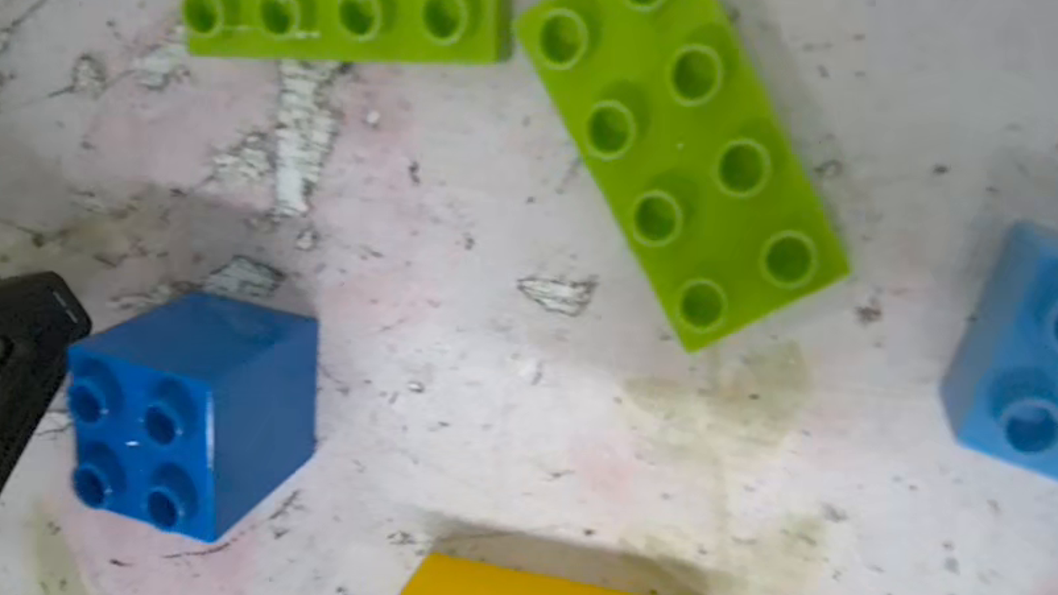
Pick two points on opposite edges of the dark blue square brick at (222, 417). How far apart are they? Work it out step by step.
Physical size ≈ 4.7 cm
Opposite edges: (68, 413), (312, 420)
Size in the image = √((312 − 68)² + (420 − 413)²) = 244 px
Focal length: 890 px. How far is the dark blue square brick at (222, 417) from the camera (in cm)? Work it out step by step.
Distance = focal length × physical size ÷ size in the image = 890 × 4.7 ÷ 244 = 17.1 cm
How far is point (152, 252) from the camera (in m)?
0.202
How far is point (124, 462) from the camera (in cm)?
16.9
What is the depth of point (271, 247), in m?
0.192
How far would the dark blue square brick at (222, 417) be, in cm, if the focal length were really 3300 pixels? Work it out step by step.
Distance = focal length × physical size ÷ size in the image = 3300 × 4.7 ÷ 244 = 63.6 cm
